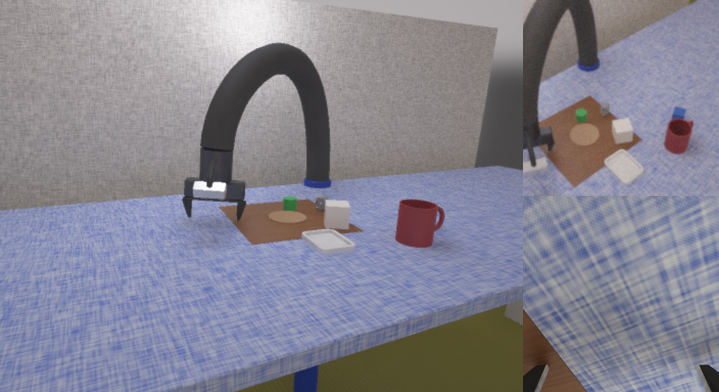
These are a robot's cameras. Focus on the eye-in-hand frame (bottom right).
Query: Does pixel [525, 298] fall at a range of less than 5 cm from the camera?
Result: no
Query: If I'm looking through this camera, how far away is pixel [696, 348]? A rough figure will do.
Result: about 13 cm
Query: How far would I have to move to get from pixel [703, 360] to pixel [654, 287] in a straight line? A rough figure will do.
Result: about 7 cm
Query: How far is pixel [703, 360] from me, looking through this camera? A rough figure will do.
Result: about 13 cm
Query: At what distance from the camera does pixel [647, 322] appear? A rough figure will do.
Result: about 11 cm
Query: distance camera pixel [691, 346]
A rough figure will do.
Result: about 12 cm
